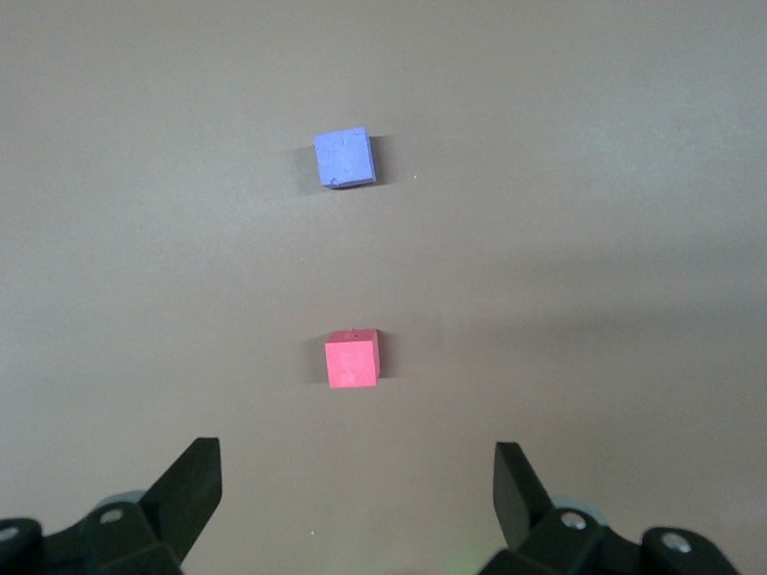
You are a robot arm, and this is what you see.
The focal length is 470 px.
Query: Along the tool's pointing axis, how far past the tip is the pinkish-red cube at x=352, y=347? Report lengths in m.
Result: approximately 0.402 m
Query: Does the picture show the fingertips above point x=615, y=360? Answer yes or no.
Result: no
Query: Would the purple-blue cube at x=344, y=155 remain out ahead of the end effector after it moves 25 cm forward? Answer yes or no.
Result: yes
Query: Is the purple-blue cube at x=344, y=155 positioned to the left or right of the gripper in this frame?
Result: left
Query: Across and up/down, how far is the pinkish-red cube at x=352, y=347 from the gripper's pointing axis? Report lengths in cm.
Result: left by 3.2 cm / down by 4.1 cm
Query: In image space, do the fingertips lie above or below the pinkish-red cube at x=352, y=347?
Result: below
